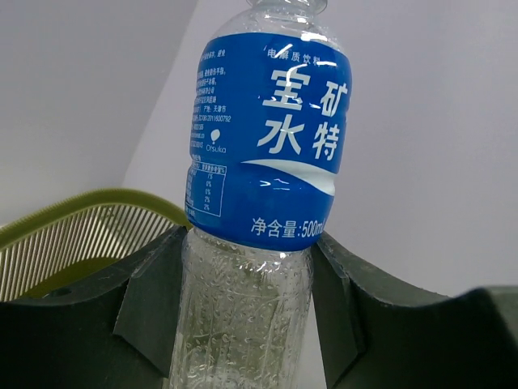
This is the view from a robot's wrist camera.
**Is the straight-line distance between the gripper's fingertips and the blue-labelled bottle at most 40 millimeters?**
no

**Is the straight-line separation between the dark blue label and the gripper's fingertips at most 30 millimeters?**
no

